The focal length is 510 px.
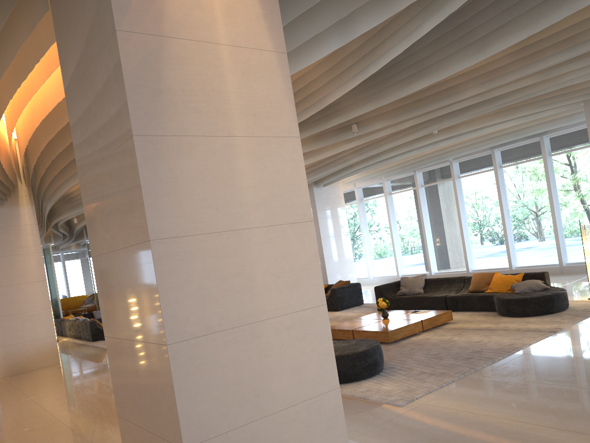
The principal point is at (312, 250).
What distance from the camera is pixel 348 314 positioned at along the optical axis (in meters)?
11.7

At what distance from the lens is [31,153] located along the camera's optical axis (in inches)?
353

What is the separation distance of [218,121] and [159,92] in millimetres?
409

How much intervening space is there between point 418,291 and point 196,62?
8489 millimetres

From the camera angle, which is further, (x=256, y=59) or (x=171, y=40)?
(x=256, y=59)

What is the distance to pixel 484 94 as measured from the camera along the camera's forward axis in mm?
7895

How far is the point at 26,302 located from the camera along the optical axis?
11.0 m

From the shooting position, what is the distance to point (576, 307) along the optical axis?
8.40m

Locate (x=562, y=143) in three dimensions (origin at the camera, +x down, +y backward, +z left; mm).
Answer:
(-2657, -12689, -6192)

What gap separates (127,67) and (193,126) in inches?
19.8

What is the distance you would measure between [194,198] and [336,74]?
3.56 meters

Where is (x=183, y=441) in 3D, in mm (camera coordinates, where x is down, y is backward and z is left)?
(1126, -3024, 765)

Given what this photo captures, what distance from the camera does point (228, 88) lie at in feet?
11.3

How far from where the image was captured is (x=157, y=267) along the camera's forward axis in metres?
3.02

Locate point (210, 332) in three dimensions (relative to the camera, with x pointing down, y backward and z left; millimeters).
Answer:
(509, -3194, 638)

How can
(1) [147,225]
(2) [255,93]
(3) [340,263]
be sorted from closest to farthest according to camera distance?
(1) [147,225] < (2) [255,93] < (3) [340,263]

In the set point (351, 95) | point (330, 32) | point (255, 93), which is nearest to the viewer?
point (255, 93)

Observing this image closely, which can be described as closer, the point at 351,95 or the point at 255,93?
the point at 255,93

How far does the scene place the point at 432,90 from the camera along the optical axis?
25.1 feet

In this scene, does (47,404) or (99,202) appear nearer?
(99,202)

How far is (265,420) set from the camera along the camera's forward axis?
11.1 ft

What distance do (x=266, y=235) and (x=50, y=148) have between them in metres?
6.47

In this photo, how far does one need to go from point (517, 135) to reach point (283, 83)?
10.5 meters
